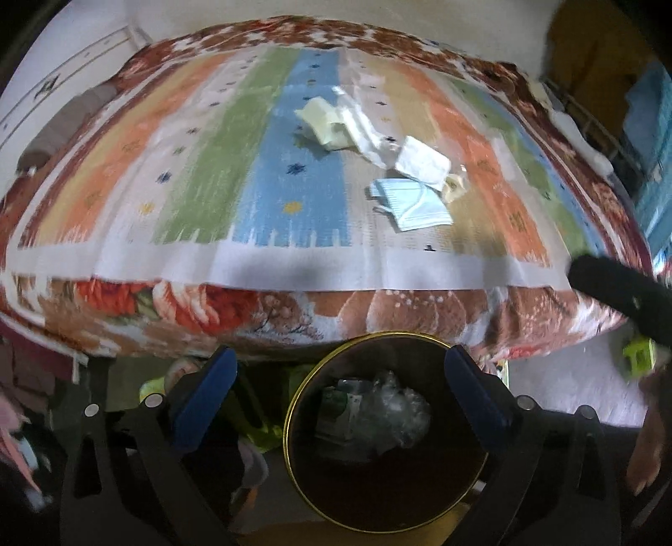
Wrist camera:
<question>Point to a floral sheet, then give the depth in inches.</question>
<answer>(176, 305), 8.7 inches</answer>
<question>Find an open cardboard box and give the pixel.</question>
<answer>I'd need a view that shows the open cardboard box, and this one doesn't.</answer>
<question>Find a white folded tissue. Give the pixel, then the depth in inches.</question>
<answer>(421, 161), 10.7 inches</answer>
